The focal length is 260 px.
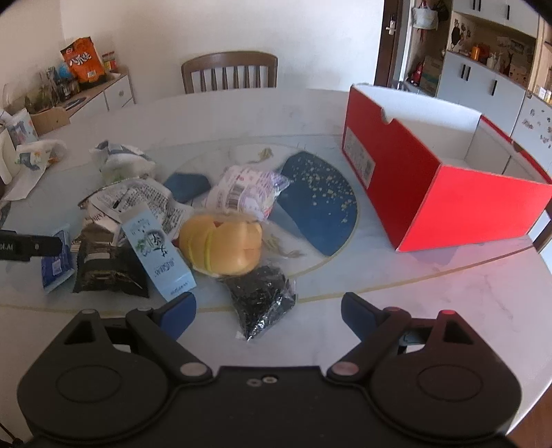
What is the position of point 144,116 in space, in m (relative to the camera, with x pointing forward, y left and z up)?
(0.496, 0.292, 0.276)

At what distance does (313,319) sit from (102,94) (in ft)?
3.57

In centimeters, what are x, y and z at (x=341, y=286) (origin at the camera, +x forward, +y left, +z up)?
(21.9, -6.2, -4.4)

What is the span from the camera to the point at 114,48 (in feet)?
2.73

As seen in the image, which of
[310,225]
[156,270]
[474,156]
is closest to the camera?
[156,270]

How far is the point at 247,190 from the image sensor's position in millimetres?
237

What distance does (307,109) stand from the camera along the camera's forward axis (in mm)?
496

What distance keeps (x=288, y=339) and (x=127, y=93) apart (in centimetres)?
131.2

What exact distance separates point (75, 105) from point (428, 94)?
2.90m

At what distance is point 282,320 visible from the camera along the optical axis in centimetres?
19.9

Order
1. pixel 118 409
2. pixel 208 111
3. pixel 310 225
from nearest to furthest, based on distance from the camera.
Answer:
pixel 118 409 → pixel 310 225 → pixel 208 111

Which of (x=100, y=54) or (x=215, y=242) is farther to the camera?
(x=100, y=54)

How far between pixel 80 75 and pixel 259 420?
1.32 metres

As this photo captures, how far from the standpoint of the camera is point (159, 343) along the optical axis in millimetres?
64

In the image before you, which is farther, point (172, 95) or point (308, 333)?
point (172, 95)

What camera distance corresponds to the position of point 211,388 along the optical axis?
0.164ft

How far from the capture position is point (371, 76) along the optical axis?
1.14 meters

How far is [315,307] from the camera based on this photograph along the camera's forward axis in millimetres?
207

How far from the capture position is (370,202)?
294mm

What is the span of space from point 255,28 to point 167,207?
1.15m

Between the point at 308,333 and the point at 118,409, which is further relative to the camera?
the point at 308,333

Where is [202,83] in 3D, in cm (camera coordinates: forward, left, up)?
(106.8, 33.2, 74.5)

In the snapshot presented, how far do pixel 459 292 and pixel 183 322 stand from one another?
0.834ft
